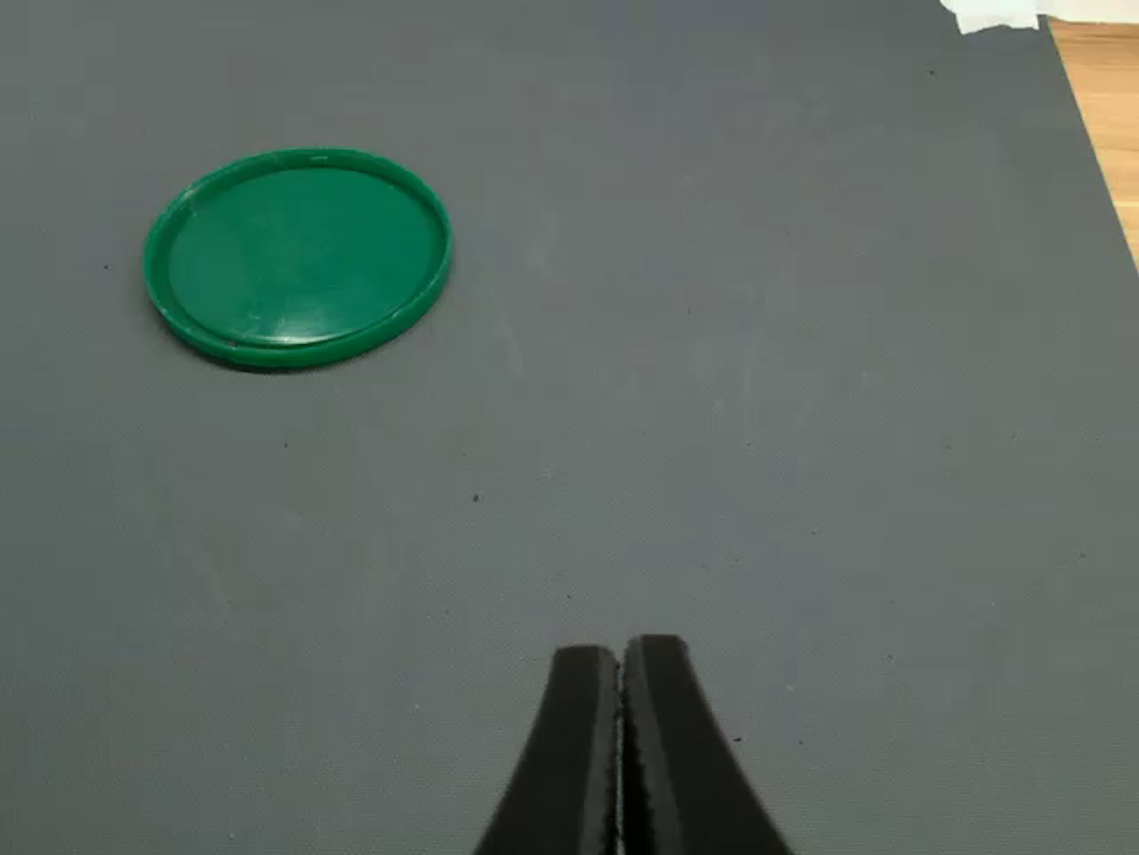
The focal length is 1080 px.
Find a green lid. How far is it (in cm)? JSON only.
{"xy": [294, 259], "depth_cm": 31.7}
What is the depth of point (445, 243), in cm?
31.7
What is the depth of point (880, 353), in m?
0.30
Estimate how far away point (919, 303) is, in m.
0.31
